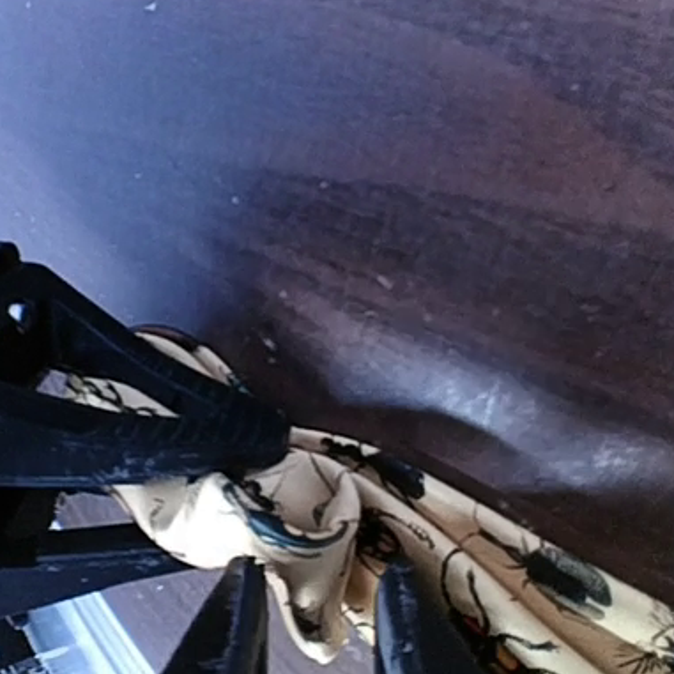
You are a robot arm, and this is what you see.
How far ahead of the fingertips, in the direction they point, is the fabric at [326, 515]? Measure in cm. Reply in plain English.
Along the gripper's pointing direction, the fabric at [326, 515] lies ahead of the fingertips by 0.9 cm.
